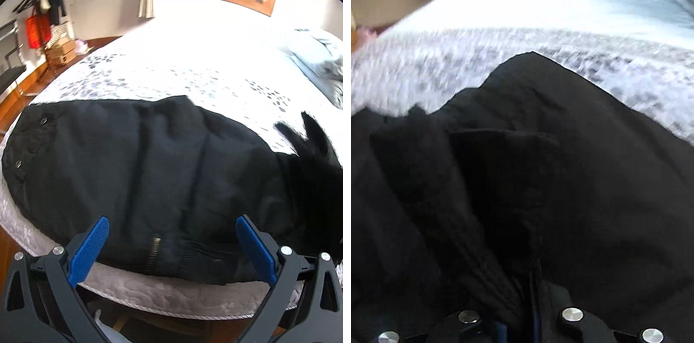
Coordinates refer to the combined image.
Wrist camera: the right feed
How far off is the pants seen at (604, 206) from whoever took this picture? ~0.146 meters
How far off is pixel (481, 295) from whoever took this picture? ~0.079 meters
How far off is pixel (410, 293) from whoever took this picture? ~0.169 meters
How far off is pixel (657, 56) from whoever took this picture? ~0.519 meters
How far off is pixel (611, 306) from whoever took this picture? ~0.130 meters
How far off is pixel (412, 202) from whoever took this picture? ~0.085 meters
